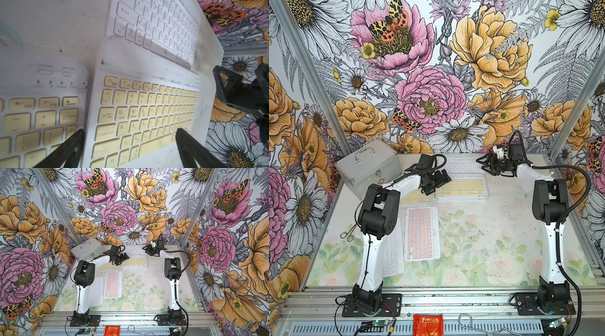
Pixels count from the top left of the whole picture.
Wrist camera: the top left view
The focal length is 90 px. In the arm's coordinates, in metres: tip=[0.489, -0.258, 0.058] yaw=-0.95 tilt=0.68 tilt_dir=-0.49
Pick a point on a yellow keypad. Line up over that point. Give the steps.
Yellow keypad: at (145, 110)
Where the gripper would land: (123, 126)
Offset right in the image: about 0.034 m
Offset up in the image: about 0.008 m
Image right, in the arm's axes = (cos(yaw), sin(yaw)) = (cos(-0.95), sin(-0.95)) = (0.582, -0.813)
Image up, in the arm's axes = (-sin(yaw), cos(yaw)) = (0.813, 0.582)
Move = offset right * image right + offset up * image up = 0.034 * (0.582, -0.813) + 0.008 * (0.813, 0.582) = (0.026, -0.023) m
New position = tip + move = (0.489, -0.258) + (0.026, -0.023) = (0.515, -0.281) m
Distance to move = sqrt(0.026^2 + (-0.023)^2) = 0.035 m
Lined up to begin with (within 0.02 m)? 0.035 >= 0.02, so no
